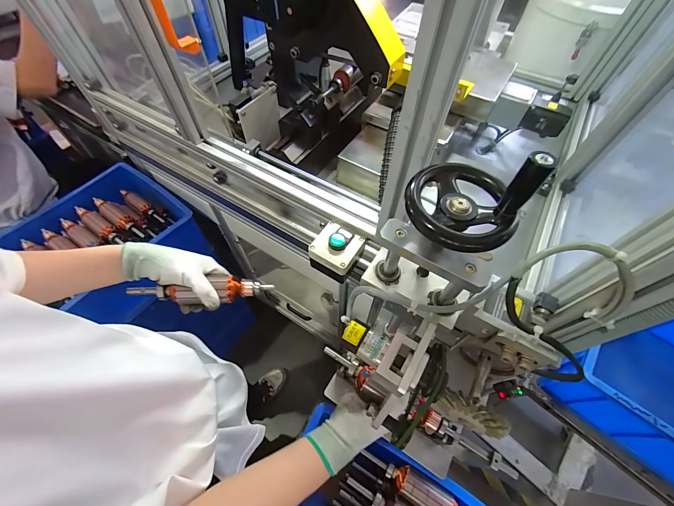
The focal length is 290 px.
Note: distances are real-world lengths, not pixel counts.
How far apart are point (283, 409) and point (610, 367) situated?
3.571 ft

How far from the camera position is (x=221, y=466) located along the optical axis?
1.379 ft

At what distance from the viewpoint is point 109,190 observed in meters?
0.857

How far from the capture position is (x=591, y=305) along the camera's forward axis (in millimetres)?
336

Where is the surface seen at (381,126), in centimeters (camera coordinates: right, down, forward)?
(11.1, -31.4, 71.6)

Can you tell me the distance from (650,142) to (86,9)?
1510 millimetres

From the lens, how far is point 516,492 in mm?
1110

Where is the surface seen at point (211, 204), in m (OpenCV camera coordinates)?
(-0.340, -0.133, 0.780)

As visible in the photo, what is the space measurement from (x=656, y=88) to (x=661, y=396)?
693 mm

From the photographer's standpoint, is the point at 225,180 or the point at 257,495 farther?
the point at 225,180

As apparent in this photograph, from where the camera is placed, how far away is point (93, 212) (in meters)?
0.789

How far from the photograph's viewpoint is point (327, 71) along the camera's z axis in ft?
2.792

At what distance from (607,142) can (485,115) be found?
24.9 cm

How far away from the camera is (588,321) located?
339 mm

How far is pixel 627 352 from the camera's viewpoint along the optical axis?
2.279ft

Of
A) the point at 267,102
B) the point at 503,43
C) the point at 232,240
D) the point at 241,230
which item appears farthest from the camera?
the point at 503,43

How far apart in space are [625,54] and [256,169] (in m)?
1.060

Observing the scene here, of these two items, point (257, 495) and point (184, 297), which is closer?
point (257, 495)

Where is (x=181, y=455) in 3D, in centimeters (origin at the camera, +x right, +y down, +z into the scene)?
(-18.2, 23.6, 33.7)

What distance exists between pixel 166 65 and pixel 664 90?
2.801 feet

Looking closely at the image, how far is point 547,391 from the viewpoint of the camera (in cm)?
68.2

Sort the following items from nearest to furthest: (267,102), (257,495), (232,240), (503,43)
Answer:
(257,495)
(267,102)
(232,240)
(503,43)

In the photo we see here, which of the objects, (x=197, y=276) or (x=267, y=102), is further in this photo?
(x=267, y=102)
